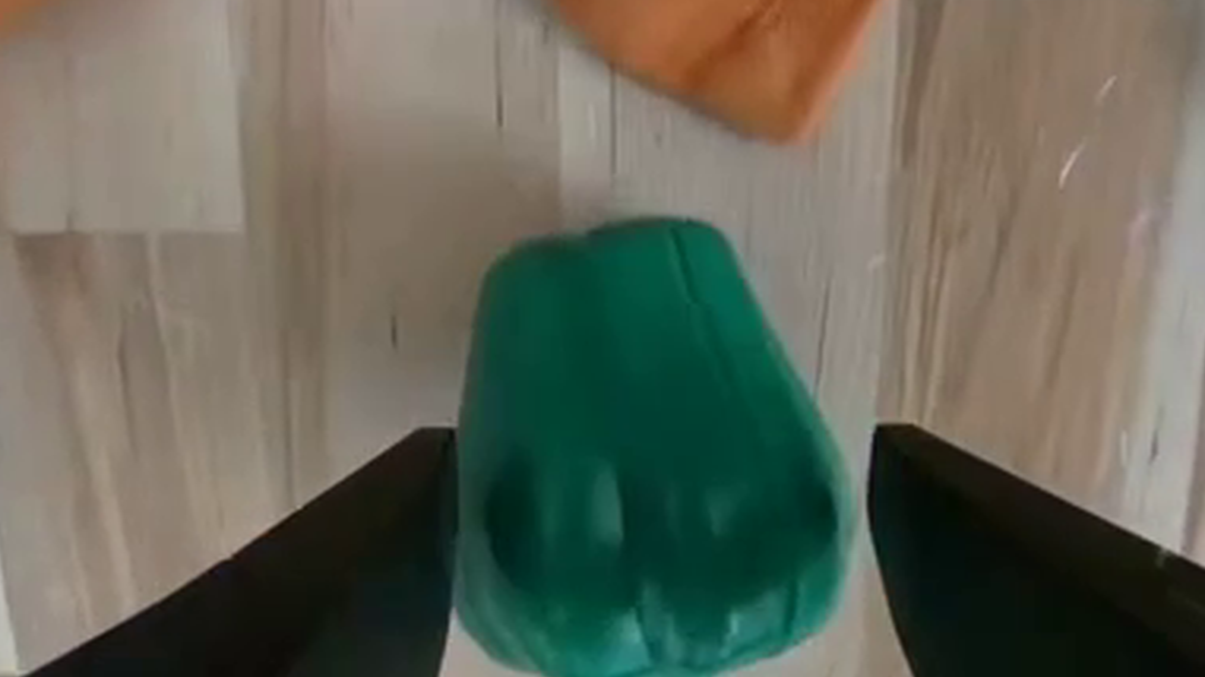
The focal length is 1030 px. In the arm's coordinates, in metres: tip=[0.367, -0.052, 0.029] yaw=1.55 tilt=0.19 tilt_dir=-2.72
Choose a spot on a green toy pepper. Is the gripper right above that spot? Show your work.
Green toy pepper: pixel (649, 491)
Spot straight below the gripper: (678, 465)
Offset right in the picture: about -0.003 m
Offset up in the picture: about 0.000 m
Picture right, in the arm's axes = (cos(yaw), sin(yaw)) = (cos(1.55), sin(1.55)) = (0.021, 1.000)
Picture up, in the arm's axes = (-sin(yaw), cos(yaw)) = (-1.000, 0.021)
Move = offset right * picture right + offset up * picture up = -0.003 * (0.021, 1.000) + 0.000 * (-1.000, 0.021) = (0.000, -0.003) m
Target = tip + move = (0.367, -0.052) + (0.000, -0.003) = (0.367, -0.055) m
Distance to move = sqrt(0.000^2 + (-0.003)^2) = 0.003 m
Lined up (within 0.02 m)? 0.003 < 0.02, so yes
